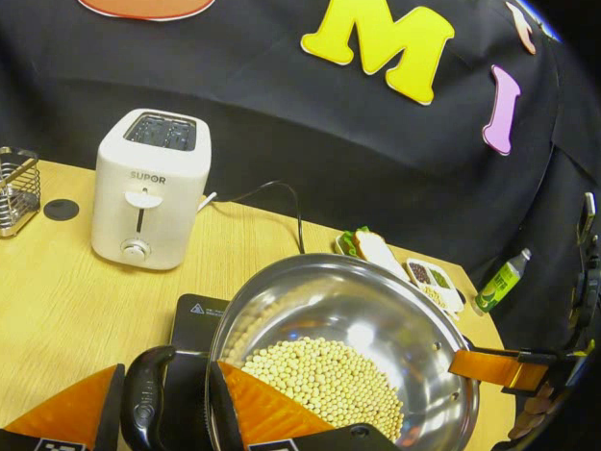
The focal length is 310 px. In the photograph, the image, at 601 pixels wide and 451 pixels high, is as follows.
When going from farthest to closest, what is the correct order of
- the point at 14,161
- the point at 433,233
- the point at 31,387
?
the point at 433,233, the point at 14,161, the point at 31,387

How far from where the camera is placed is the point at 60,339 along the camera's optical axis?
0.19m

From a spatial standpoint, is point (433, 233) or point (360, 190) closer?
point (360, 190)

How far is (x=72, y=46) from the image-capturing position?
32.8 centimetres

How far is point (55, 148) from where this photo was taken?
42.1 cm

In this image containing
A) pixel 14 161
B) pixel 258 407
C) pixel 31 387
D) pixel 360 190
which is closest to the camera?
pixel 258 407

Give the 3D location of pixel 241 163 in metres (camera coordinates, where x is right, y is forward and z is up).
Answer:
(-0.107, 0.572, 0.134)

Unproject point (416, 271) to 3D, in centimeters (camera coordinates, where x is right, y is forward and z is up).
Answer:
(24.6, 59.6, -9.8)

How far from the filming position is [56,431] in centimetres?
5.3

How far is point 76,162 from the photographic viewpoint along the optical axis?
1.482 ft

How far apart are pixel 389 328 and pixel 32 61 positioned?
69.0 centimetres

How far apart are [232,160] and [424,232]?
59.5cm

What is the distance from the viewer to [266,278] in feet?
0.72

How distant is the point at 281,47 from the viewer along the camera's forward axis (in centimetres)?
46.3

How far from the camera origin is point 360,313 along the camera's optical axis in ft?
0.94

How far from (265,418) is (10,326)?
9.77 inches

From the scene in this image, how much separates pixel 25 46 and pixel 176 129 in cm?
36.2

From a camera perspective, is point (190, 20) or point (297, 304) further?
point (190, 20)

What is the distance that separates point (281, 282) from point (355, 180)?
48.7cm

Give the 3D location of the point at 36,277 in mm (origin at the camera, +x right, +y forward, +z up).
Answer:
(-259, 219, -61)

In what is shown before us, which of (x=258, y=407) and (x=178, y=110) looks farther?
(x=178, y=110)

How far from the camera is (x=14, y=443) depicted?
3.4 cm

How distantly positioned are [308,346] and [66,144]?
0.55 m
